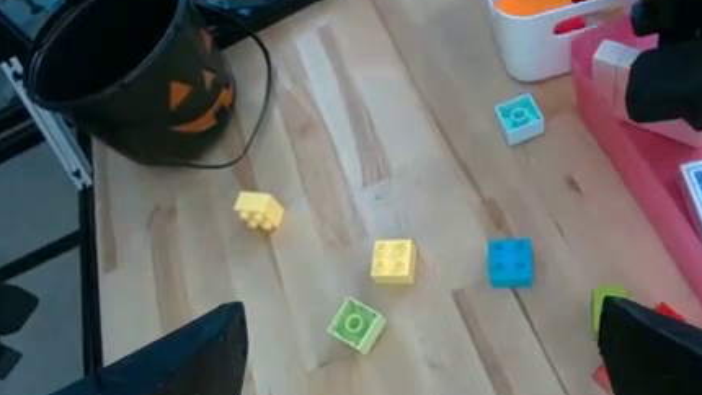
Q1. Is the blue block @ 510,252 narrow enough to fit between fingers that open to 20 mm?
A1. no

Q2. The yellow block @ 394,261 stays put; if you carried the blue block @ 510,252 there, would you move it right or left across the image?
A2. left

Q3. Does the yellow block @ 394,261 measure narrower than 70 mm?
A3. yes

